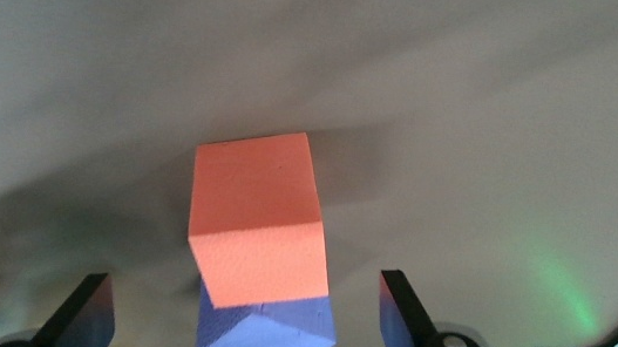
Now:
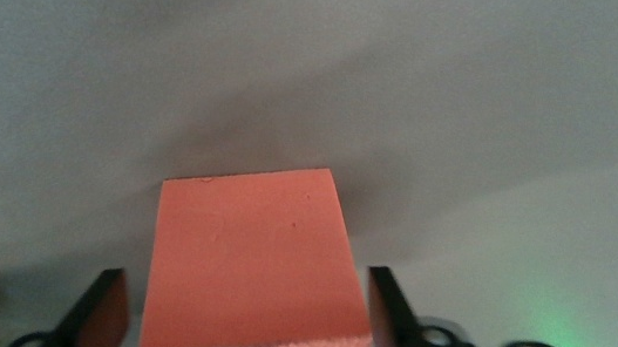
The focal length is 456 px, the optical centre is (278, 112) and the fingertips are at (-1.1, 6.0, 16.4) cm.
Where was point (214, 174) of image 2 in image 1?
[230, 138]
